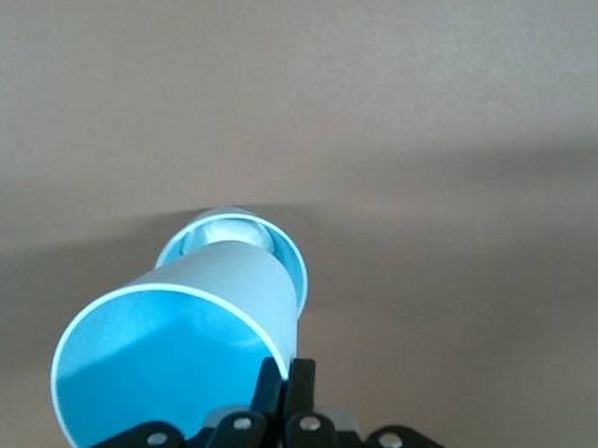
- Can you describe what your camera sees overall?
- Two light-blue cups with pale rims are in the lower left, one in front of the other, against a plain grey-brown surface. Black gripper parts with metal screws show along the bottom edge, next to the nearer cup. Soft shadows stretch across the surface behind them.
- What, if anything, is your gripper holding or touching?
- The nearer light-blue cup, apparently by its rim
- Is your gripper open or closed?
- The gripper looks closed or nearly so, with its two black fingers close together.
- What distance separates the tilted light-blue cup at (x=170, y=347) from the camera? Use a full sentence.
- The photo places the tilted light-blue cup at (x=170, y=347) at a depth of 201 millimeters.
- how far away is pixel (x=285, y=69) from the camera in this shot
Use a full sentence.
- In this image, the depth of pixel (x=285, y=69) is roughly 306 millimeters.
